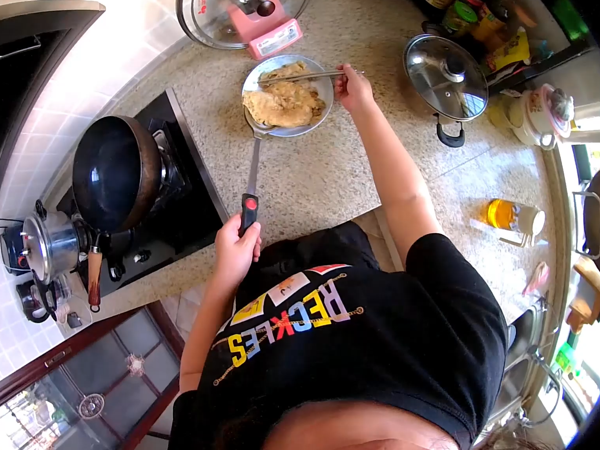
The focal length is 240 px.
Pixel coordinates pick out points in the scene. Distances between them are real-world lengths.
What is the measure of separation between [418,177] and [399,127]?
20.3 centimetres

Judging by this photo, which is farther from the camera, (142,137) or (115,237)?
(115,237)

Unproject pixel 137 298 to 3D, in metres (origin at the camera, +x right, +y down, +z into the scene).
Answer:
(-0.524, 0.246, 0.636)

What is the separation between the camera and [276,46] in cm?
47.1

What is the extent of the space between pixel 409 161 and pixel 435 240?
0.157m

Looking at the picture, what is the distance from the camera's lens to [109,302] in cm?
68.3

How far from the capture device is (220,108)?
0.529 metres

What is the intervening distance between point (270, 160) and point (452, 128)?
18.14 inches

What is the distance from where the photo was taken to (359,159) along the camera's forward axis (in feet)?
1.700

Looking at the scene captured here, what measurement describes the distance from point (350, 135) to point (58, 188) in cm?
121.4

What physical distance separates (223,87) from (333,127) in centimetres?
29.3

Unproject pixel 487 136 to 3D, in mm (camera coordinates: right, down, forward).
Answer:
(510, -227, 466)

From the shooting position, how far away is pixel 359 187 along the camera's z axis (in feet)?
1.734

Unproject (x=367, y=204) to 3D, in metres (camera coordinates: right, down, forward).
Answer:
(0.153, -0.046, 0.532)

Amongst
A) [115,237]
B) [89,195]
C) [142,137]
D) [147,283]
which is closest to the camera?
[142,137]

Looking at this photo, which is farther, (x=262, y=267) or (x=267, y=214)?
(x=267, y=214)

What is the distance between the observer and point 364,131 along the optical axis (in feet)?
1.324

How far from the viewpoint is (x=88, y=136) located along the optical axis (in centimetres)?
42.3

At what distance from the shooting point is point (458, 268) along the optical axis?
221mm

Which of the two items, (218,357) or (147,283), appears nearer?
(218,357)

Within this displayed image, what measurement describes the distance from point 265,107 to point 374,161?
24.8 centimetres

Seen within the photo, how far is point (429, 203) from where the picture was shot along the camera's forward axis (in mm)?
338

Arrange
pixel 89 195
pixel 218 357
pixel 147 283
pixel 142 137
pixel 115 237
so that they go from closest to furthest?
pixel 218 357
pixel 142 137
pixel 89 195
pixel 147 283
pixel 115 237
